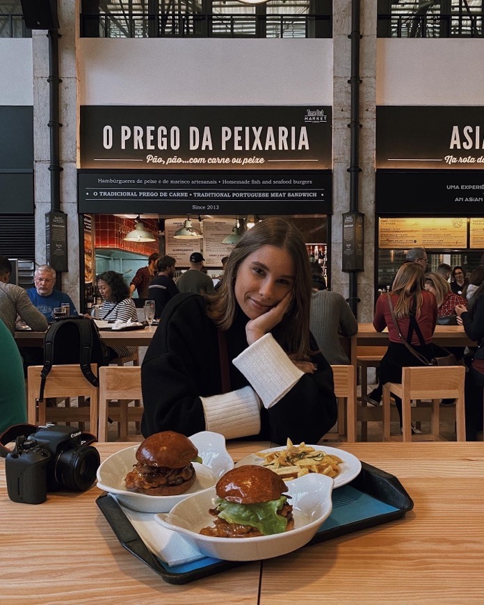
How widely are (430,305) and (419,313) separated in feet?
0.41

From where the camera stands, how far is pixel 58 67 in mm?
7199

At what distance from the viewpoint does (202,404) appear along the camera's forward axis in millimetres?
1565

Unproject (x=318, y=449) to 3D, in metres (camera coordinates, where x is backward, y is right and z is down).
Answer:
(-1.36, 0.21, 0.40)

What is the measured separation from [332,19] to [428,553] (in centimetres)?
799

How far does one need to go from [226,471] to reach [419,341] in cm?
343

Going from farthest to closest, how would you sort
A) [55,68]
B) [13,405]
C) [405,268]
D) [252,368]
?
1. [55,68]
2. [405,268]
3. [13,405]
4. [252,368]

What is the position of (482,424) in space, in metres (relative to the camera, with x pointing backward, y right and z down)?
(-4.29, 2.05, 1.04)

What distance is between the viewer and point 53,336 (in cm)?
388

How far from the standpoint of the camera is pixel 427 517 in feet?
3.50

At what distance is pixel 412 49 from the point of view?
735 cm

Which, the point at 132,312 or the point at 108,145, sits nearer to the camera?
the point at 132,312

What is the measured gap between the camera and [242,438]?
5.52ft

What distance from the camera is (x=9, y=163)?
733cm

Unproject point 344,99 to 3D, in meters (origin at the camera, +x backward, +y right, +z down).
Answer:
(-7.26, 1.48, -2.92)

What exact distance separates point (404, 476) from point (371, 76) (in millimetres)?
7136

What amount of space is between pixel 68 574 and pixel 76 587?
0.05 m

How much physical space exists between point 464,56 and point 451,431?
222 inches

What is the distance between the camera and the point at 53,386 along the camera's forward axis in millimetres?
2715

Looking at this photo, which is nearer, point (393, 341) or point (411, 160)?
point (393, 341)

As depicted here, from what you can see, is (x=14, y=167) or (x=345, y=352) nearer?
(x=345, y=352)

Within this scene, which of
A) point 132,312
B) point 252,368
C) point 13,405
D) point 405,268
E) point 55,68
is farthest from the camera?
point 55,68

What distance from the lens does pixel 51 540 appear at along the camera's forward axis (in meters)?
0.97
